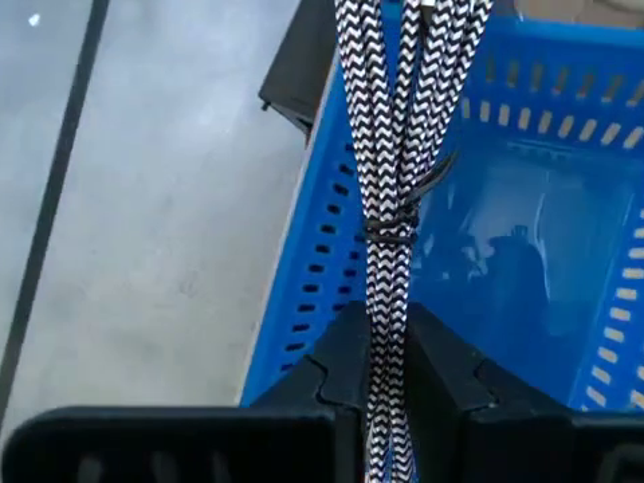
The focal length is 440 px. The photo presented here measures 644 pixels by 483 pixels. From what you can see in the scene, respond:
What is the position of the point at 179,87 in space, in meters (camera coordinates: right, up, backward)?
(-0.416, 0.448, -1.284)

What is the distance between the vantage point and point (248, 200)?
3.856 ft

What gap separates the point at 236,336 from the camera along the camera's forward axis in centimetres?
115.4

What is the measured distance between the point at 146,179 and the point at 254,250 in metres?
0.419

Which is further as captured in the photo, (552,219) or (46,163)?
(46,163)

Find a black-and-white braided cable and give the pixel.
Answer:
[392, 201]

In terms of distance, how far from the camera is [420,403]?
7.7cm

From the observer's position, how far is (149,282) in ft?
4.144

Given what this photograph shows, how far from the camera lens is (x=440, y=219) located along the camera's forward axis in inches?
6.82

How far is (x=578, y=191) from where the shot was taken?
0.511 feet

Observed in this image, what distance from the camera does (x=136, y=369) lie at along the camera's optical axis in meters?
1.256

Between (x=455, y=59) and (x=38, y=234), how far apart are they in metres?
1.642

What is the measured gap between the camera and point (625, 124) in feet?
0.439

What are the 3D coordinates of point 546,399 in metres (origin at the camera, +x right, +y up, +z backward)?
(0.032, -0.023, -0.060)

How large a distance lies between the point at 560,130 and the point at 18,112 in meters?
1.801

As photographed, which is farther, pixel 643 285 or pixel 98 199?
pixel 98 199

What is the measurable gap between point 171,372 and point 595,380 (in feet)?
4.035

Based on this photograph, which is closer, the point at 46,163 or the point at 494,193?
the point at 494,193
